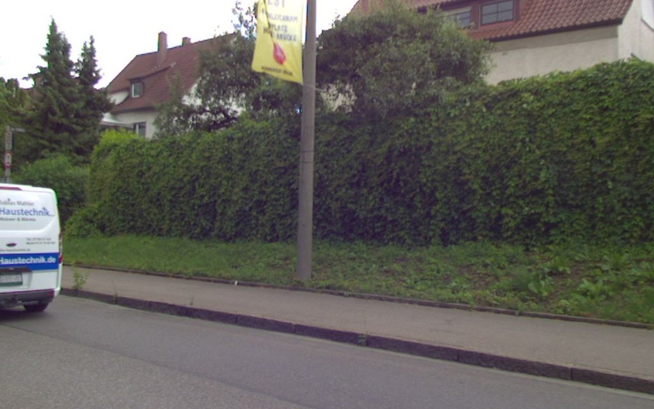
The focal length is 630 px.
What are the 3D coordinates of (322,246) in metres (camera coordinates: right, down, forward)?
(-0.10, 0.88, 13.70)

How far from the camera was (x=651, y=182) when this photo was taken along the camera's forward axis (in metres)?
10.2

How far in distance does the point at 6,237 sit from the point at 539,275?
7.68 metres

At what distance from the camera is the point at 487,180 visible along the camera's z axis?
11804mm

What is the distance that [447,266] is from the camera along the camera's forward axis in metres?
11.1

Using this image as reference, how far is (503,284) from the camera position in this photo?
1003 cm

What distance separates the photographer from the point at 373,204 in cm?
1323

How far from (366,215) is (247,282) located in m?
2.83

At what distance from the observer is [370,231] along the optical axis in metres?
13.5

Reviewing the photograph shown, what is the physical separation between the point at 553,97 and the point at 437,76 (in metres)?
2.52

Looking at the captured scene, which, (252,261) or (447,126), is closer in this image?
(447,126)

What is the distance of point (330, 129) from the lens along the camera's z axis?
45.9 feet

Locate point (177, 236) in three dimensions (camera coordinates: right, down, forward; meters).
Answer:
(-4.13, 0.87, 17.35)

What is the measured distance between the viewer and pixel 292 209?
1465 centimetres

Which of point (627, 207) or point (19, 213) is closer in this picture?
point (19, 213)

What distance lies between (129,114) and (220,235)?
23828 millimetres

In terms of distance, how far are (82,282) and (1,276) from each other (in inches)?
46.4

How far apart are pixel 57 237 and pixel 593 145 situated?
837cm

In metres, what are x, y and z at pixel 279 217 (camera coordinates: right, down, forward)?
(-1.14, 0.30, 15.17)

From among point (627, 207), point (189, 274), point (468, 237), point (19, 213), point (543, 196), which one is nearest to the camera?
point (19, 213)

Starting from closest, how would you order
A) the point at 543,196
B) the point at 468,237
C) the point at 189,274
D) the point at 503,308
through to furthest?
the point at 503,308
the point at 543,196
the point at 468,237
the point at 189,274

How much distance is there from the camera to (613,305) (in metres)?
8.76

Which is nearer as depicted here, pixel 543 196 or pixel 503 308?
pixel 503 308
